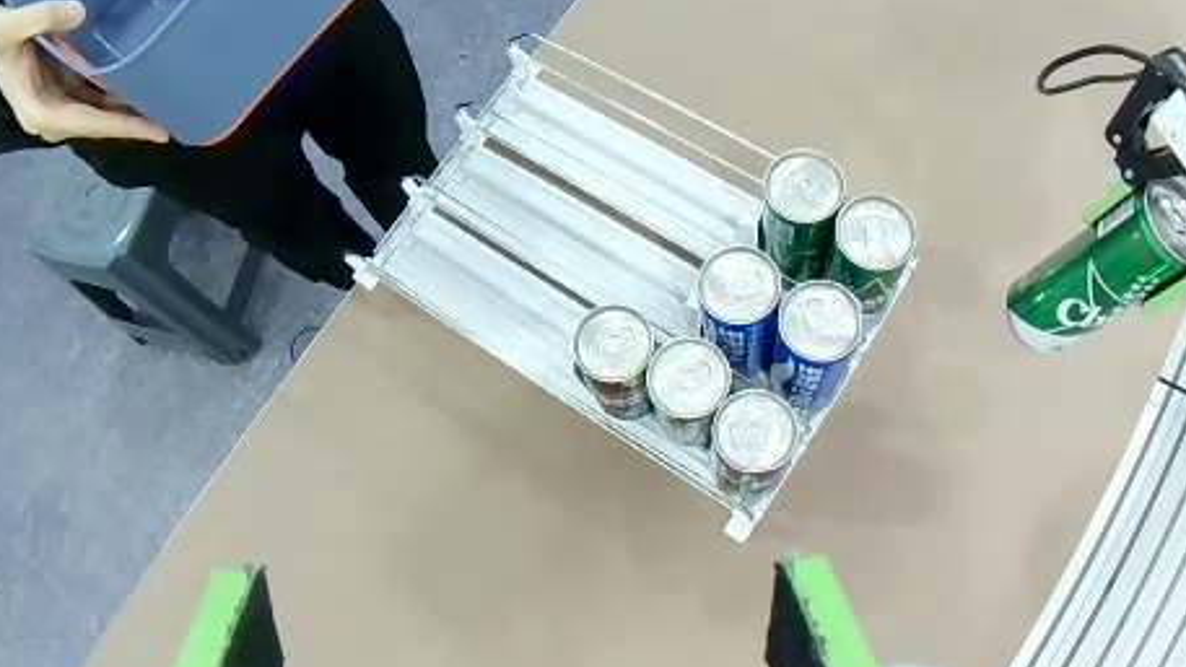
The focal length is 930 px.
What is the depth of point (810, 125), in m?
0.735
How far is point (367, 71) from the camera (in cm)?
105.6
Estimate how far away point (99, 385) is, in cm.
182.6
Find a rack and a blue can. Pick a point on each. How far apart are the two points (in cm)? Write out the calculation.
Rack: pixel (587, 193), depth ≈ 75.3 cm
Blue can: pixel (738, 276), depth ≈ 56.1 cm
Difference in the image plane ≈ 10.6 cm
Depth difference = 75.3 - 56.1 = 19.2 cm
Straight-line distance = √(difference in the image plane² + depth difference²) = √(10.6² + 19.2²) = 21.9 cm
